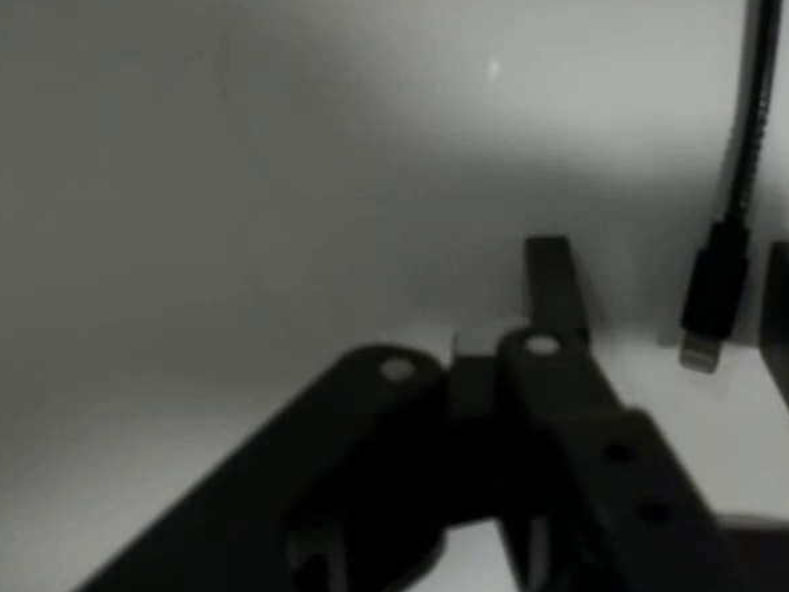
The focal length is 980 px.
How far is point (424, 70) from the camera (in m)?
0.17
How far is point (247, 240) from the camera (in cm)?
17.2
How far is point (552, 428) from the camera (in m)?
0.10
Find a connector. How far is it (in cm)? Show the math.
Position in the image: (720, 267)
Opposite edges: (695, 370), (732, 221)
Apparent size = √((732 − 695)² + (370 − 221)²) = 154 px
Physical size ≈ 2.8 cm
Depth = focal length × physical size ÷ apparent size = 980 × 2.8 ÷ 154 = 17.8 cm
